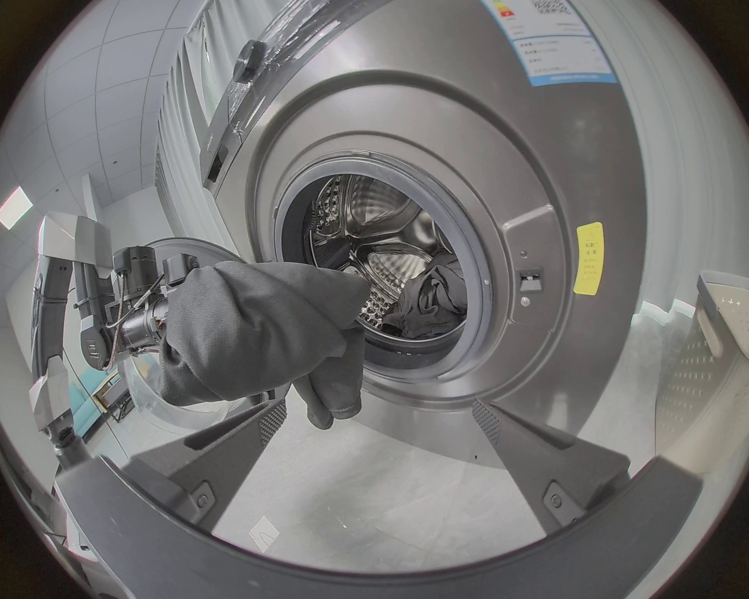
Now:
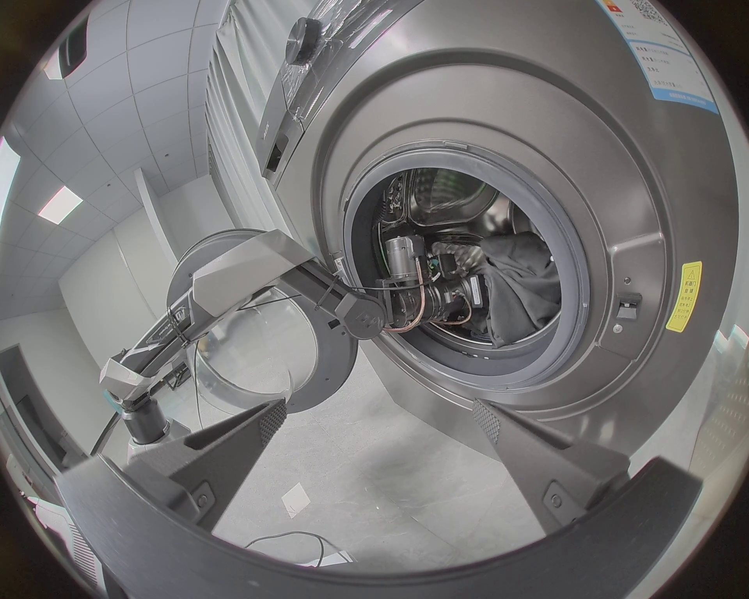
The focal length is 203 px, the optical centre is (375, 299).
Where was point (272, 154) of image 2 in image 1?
[213, 165]
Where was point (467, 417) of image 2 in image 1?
[410, 416]
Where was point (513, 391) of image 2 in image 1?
[444, 381]
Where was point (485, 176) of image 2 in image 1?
[385, 177]
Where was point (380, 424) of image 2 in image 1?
[330, 438]
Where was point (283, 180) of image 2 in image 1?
[222, 190]
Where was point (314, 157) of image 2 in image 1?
[249, 168]
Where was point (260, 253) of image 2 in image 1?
moved
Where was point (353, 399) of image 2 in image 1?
[302, 416]
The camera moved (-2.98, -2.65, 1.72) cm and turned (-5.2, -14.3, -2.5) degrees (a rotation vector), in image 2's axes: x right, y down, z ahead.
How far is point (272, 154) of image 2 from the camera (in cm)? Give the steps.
Match in image 1: (213, 165)
Lens distortion: too large to triangulate
Depth ≈ 27.8 cm
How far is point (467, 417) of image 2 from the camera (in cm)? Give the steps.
Match in image 1: (410, 416)
Lens distortion: too large to triangulate
Depth ≈ 34.0 cm
